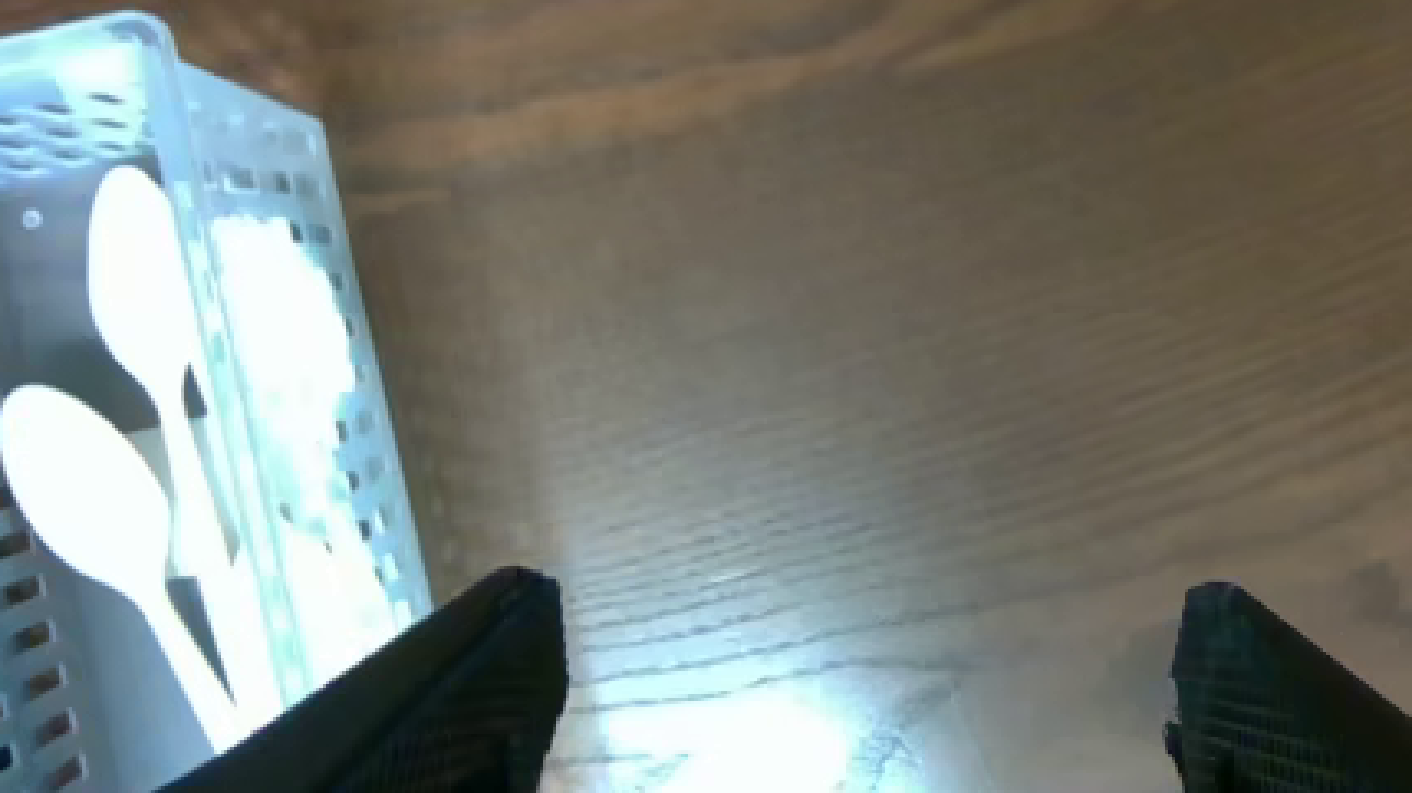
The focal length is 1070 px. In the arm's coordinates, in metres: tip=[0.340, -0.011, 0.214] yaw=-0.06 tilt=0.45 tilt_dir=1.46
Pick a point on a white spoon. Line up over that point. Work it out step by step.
White spoon: at (87, 488)
Going straight down, the gripper lands at: (848, 402)
Offset right in the picture ≈ -0.215 m
Offset up in the picture ≈ -0.023 m
Picture right, in the arm's axes = (cos(yaw), sin(yaw)) = (cos(-0.06), sin(-0.06)) = (0.998, -0.060)
Picture up, in the arm's axes = (-sin(yaw), cos(yaw)) = (0.060, 0.998)
Move = offset right × picture right + offset up × picture up = -0.215 × (0.998, -0.060) + (-0.023) × (0.060, 0.998) = (-0.216, -0.010) m
Target = tip + move = (0.340, -0.011) + (-0.216, -0.010) = (0.124, -0.021) m
Distance to move = √((-0.216)² + (-0.010)²) = 0.216 m
Already lined up (within 0.02 m)? 0.216 ≥ 0.02, so no
